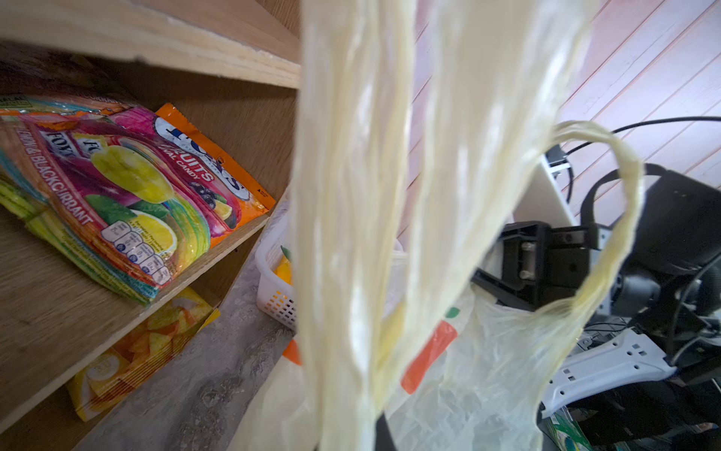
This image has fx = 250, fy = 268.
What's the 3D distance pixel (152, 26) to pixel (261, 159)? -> ~20.7 cm
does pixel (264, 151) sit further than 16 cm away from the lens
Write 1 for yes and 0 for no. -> 1
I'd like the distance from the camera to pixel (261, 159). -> The depth is 25.9 cm.
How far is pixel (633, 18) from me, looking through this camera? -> Close to 47.8 cm.
